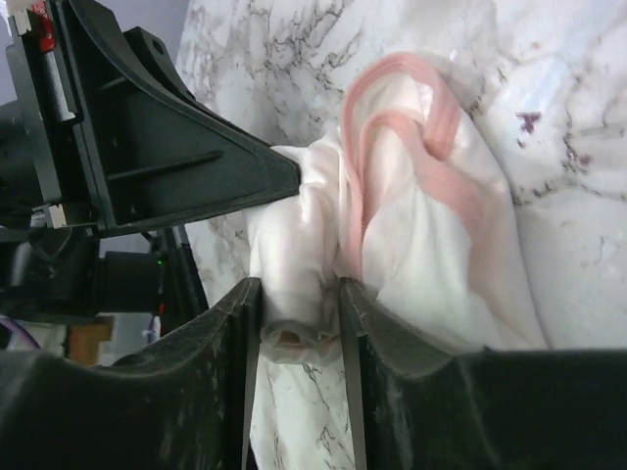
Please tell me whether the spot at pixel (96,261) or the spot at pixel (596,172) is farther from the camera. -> the spot at pixel (96,261)
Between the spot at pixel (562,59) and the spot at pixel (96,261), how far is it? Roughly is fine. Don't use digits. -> three hundred eighty-eight millimetres
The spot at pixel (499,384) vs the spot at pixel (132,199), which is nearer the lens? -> the spot at pixel (499,384)
